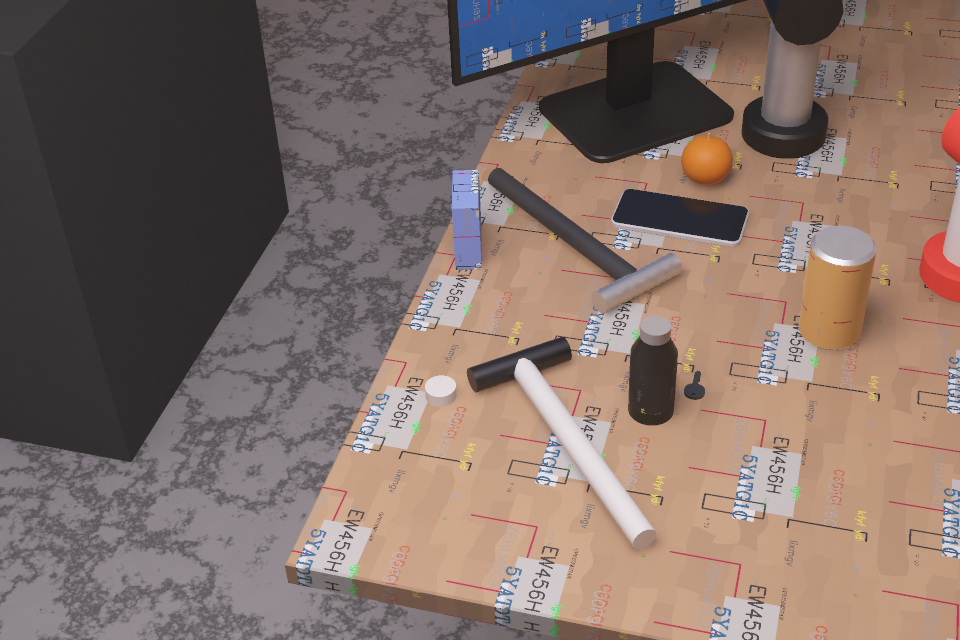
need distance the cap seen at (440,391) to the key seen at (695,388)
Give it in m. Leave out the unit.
0.26
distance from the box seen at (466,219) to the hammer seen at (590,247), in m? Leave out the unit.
0.15
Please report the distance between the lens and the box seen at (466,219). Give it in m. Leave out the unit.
1.57
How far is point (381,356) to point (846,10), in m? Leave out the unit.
1.22
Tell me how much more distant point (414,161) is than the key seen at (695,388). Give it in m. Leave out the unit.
1.95
